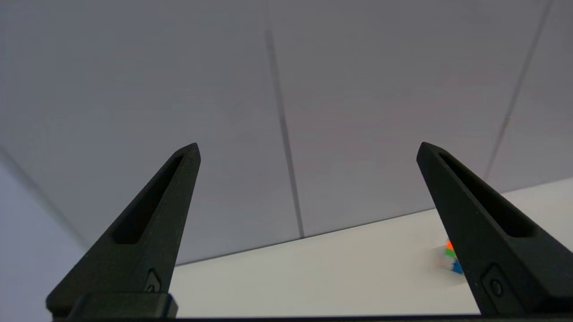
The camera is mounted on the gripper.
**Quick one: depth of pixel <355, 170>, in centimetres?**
53.8cm

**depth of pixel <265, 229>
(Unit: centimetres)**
58.9cm

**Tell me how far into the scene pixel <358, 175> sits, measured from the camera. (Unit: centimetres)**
54.6cm

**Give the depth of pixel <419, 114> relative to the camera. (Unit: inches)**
19.2in

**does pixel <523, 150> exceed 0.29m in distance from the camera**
yep

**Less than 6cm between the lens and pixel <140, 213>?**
nope

